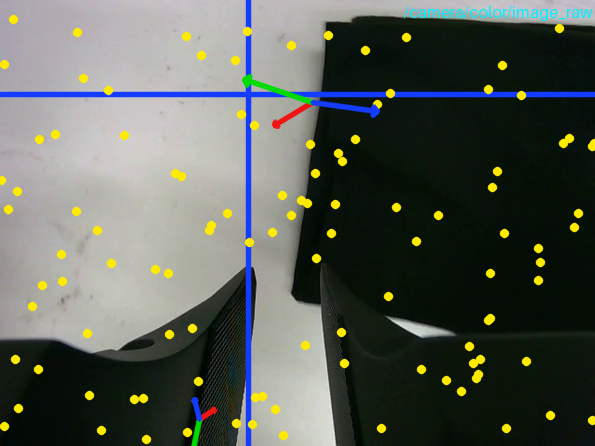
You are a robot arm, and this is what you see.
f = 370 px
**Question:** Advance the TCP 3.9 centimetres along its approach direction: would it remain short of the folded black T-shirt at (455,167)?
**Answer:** yes

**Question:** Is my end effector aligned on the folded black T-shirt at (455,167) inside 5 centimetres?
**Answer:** no

